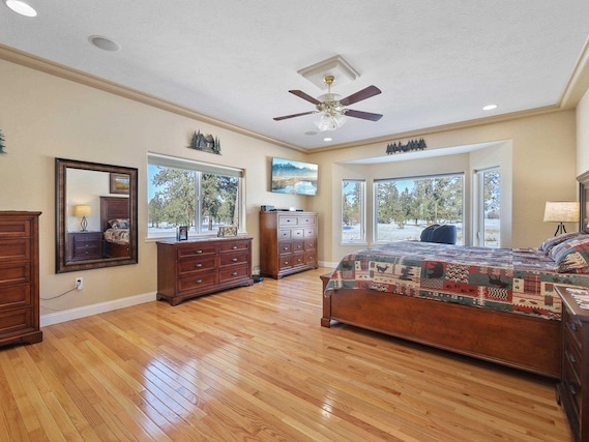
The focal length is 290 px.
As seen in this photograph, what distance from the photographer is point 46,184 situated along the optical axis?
294cm

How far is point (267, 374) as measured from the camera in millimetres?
2105

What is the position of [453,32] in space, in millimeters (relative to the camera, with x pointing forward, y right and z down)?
(2394, 1310, -1552)

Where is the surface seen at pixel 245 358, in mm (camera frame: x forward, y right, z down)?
(2326, -399, 1120)

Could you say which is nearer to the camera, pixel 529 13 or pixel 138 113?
pixel 529 13

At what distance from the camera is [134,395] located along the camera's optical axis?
1833mm

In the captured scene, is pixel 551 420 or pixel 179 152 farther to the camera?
pixel 179 152

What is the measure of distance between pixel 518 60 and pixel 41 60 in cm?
464

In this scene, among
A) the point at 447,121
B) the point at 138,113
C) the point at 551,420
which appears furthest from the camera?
the point at 447,121

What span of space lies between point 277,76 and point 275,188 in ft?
9.06

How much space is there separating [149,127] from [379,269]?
339 centimetres

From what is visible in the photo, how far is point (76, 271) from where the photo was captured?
3152mm

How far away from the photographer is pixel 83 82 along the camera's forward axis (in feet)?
10.3

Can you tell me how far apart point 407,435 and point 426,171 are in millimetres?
5239

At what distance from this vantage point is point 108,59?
2.77 metres

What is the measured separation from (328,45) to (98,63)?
229cm

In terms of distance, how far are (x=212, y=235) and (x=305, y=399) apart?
3.35m

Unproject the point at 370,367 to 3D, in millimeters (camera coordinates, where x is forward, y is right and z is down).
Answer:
(2223, 579, 1132)

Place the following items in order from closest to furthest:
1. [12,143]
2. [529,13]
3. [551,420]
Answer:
[551,420]
[529,13]
[12,143]

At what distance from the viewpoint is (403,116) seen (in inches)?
173

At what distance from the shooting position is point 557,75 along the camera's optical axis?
3.11 m

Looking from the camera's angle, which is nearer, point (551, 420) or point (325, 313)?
point (551, 420)

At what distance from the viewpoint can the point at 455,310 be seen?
2.36 meters
